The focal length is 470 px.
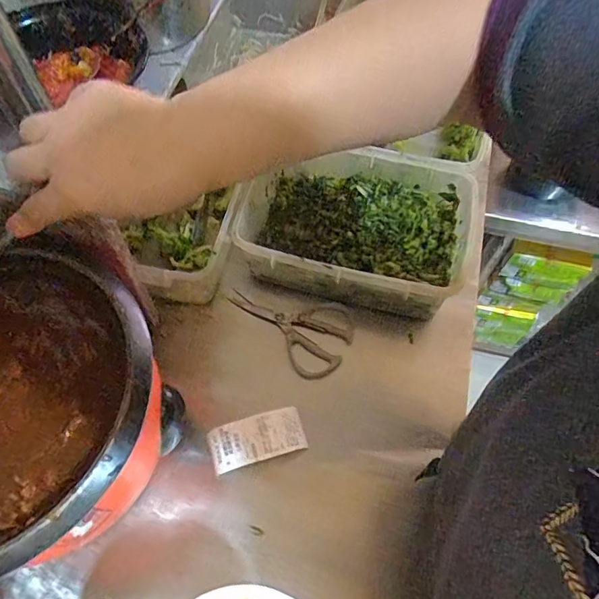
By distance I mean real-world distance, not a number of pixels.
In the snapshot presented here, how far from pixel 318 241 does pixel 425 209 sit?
0.175 meters

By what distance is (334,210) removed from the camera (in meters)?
0.763

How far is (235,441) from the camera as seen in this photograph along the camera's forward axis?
0.587 m

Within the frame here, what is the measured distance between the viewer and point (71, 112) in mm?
289

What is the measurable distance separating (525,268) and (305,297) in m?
0.641

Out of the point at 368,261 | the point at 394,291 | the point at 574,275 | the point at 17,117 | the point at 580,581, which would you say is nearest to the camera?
the point at 580,581

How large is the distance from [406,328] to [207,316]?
294 millimetres

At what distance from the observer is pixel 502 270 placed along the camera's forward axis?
1131mm

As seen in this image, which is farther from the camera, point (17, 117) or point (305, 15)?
point (305, 15)

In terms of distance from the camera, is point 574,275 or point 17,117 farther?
point 574,275

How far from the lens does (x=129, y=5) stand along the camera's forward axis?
498mm

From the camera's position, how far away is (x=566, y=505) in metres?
0.253

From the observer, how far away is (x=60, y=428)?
42.0 centimetres

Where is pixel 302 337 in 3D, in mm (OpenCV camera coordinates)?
(4, 54, 677)

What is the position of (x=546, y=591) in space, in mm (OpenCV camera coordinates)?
(133, 157, 255)

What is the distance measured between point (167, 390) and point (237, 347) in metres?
0.195

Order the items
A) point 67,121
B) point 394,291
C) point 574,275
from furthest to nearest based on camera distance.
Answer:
point 574,275, point 394,291, point 67,121

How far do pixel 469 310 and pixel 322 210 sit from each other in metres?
0.277

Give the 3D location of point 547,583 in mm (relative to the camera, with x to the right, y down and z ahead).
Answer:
(134, 153, 256)

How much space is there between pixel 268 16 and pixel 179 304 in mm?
783

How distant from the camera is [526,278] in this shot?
1.132 metres

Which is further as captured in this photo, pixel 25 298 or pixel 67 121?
pixel 25 298

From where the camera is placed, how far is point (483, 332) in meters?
1.443
